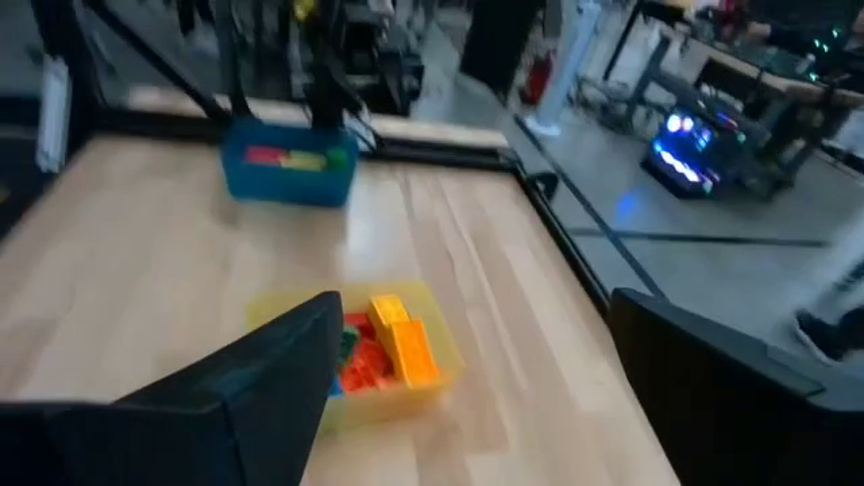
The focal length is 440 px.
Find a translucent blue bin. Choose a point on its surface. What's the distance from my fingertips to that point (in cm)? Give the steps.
Where the fingertips would meet: pixel (473, 318), depth ≈ 10.9 cm
Translucent blue bin: pixel (267, 182), depth ≈ 62.3 cm
Forward = object depth - fingertip depth = 62.3 - 10.9 = 51.4 cm
Right of the fingertips ≈ -24.3 cm
Down from the fingertips ≈ -10.6 cm
Straight-line distance = √(forward² + right² + down²) = √(51.4² + (-24.3)² + (-10.6)²) = 57.8 cm
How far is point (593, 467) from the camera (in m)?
0.424
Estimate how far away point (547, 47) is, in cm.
363.7
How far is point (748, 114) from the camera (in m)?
2.910
